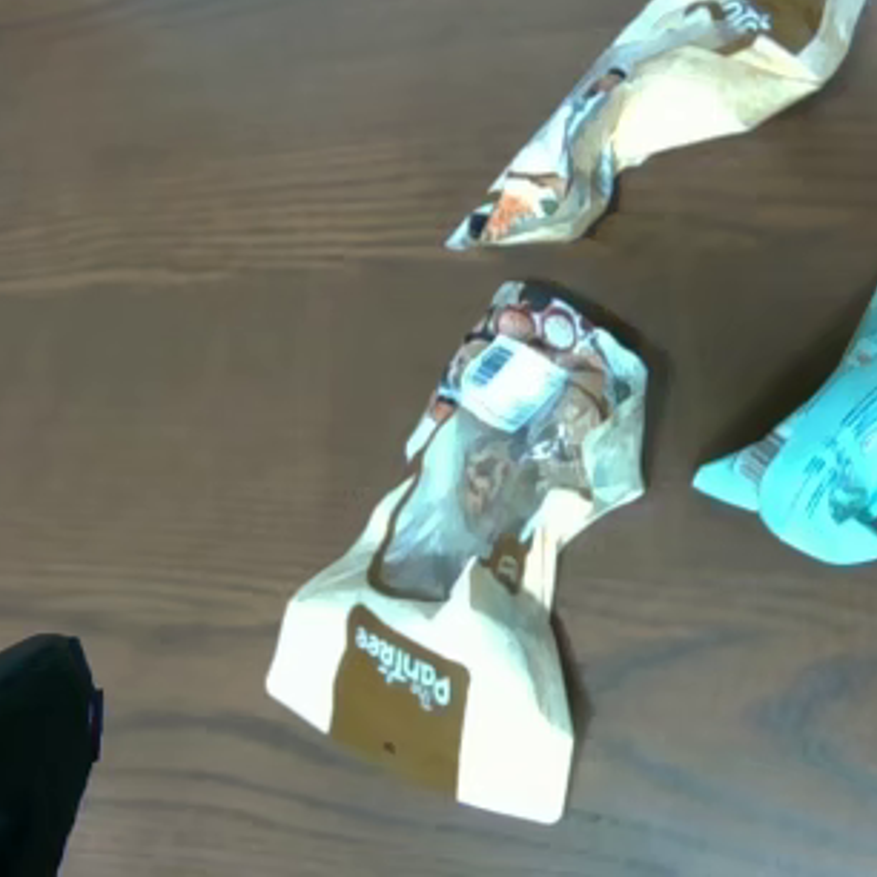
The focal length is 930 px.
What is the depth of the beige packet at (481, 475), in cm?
40.6
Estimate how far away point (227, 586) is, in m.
0.459
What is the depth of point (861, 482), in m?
0.373
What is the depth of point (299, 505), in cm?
46.3
